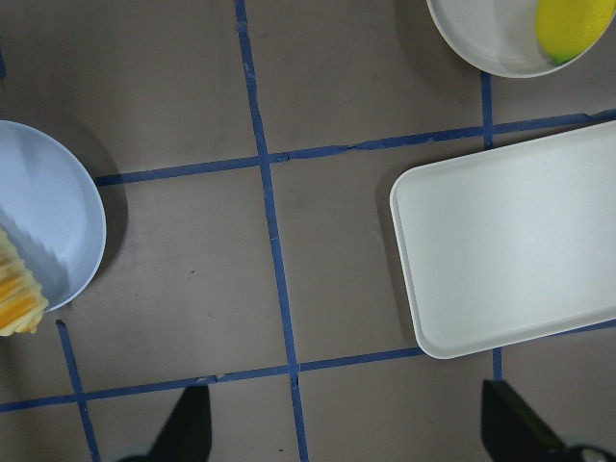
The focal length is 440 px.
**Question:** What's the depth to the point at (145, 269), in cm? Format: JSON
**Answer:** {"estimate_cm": 48.5}

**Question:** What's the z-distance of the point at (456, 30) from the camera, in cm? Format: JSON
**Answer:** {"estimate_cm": 44.2}

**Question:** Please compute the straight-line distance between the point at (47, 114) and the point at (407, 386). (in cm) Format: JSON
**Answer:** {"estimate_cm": 49.2}

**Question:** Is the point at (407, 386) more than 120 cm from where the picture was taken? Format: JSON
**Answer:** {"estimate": false}

